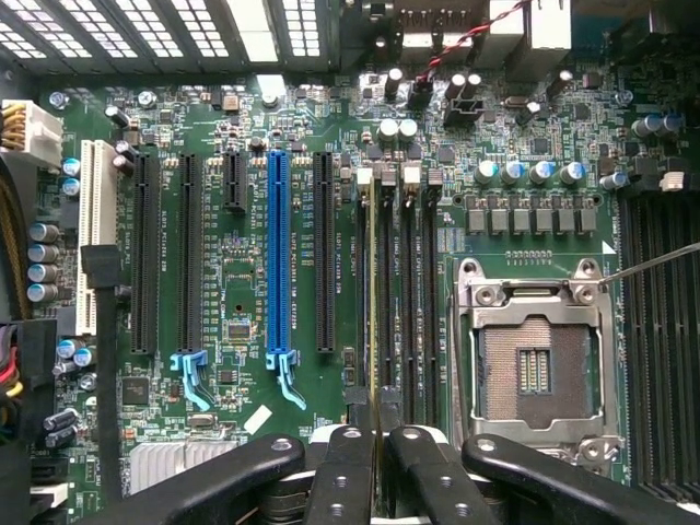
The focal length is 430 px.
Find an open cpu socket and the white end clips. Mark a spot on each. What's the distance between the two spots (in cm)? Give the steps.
Open cpu socket: pixel (536, 366), depth ≈ 19.9 cm
White end clips: pixel (363, 176), depth ≈ 18.6 cm
Difference across the image ≈ 11.8 cm
Depth difference = 19.9 - 18.6 = 1.3 cm
Straight-line distance = sqrt(difference across the image^2 + depth difference^2) = sqrt(11.8^2 + 1.3^2) = 11.9 cm
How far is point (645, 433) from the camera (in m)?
0.198
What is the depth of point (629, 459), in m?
0.199
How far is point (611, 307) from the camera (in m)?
0.203
